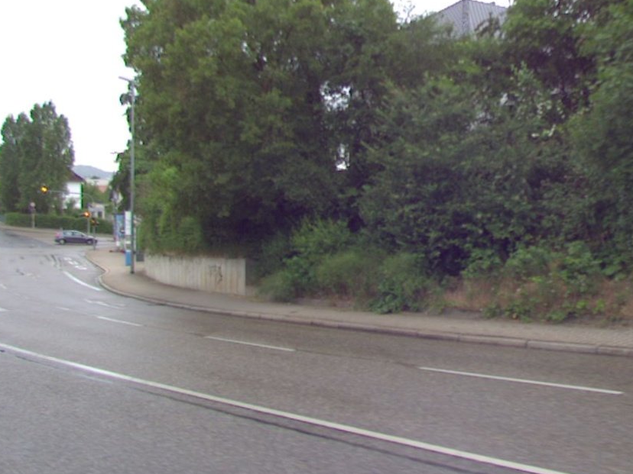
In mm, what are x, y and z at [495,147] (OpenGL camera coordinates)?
(4103, 2000, -17173)

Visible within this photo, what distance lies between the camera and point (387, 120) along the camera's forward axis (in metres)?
18.4

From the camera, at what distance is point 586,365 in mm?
10370

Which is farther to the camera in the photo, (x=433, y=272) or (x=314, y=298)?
(x=314, y=298)

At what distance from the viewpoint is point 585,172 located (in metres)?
15.7

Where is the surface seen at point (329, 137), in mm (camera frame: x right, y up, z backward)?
(443, 2870, -22856)

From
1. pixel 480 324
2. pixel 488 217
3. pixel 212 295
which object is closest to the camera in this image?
pixel 480 324

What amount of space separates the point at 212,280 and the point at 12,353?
14.7m

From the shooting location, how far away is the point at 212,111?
2133 centimetres

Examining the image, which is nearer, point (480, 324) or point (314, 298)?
point (480, 324)

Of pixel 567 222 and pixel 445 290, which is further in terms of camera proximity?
pixel 445 290

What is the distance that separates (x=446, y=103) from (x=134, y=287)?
23.6 m

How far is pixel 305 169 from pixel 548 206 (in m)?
7.53

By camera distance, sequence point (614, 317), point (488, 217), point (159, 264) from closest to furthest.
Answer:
point (614, 317), point (488, 217), point (159, 264)

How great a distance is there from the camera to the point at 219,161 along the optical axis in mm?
22221

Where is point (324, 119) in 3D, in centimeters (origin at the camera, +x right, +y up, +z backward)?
(28, 333, -2238)

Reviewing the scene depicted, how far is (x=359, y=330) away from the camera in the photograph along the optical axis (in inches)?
635

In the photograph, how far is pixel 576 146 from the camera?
14715mm

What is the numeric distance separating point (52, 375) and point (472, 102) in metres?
10.1

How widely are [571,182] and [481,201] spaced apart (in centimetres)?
213

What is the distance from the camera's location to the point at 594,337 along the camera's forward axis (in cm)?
1257

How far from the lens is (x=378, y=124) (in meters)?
22.0

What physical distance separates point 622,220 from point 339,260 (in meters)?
8.08
